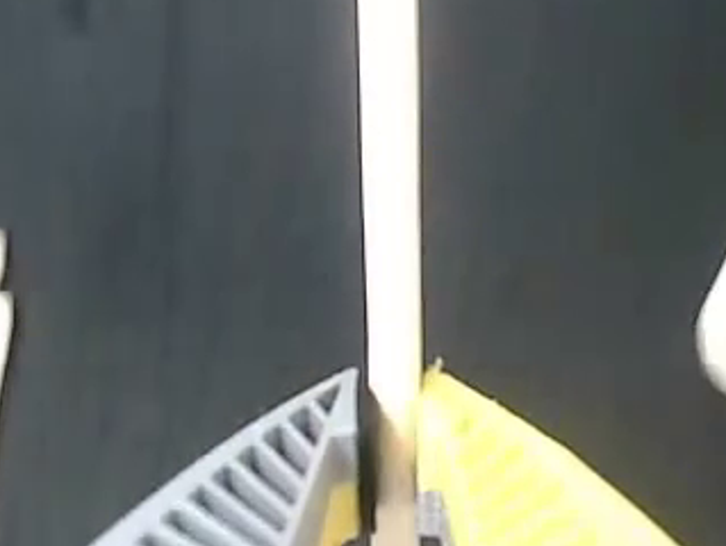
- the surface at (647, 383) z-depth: 282 millimeters
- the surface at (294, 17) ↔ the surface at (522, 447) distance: 200 millimeters
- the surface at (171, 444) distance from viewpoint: 292 millimeters
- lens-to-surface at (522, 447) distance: 117 millimeters
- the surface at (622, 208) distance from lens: 283 millimeters
